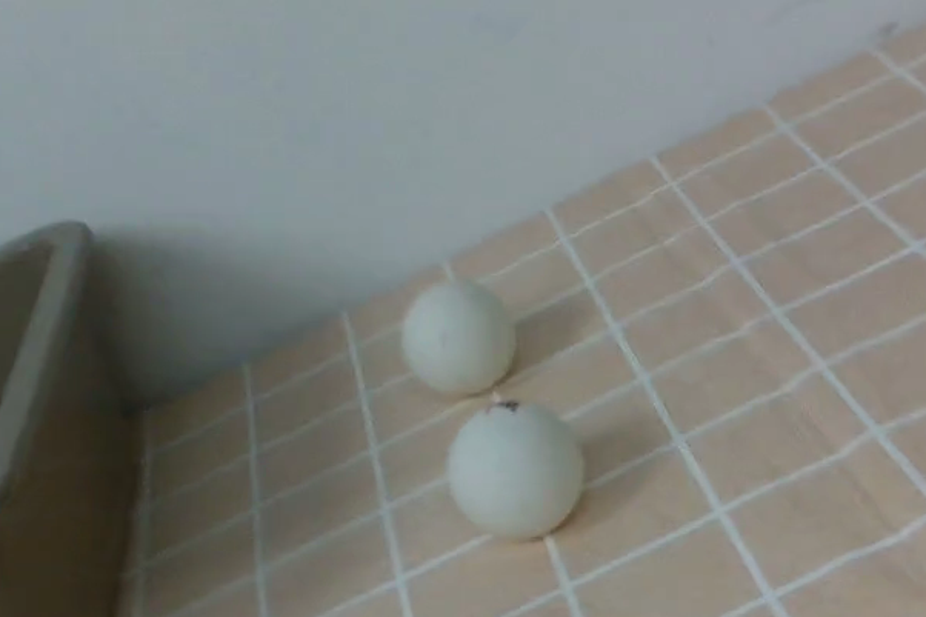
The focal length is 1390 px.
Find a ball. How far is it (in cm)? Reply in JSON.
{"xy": [517, 453], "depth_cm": 39.1}
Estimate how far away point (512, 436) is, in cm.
39.3
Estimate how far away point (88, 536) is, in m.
0.471
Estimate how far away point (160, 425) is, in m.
0.586
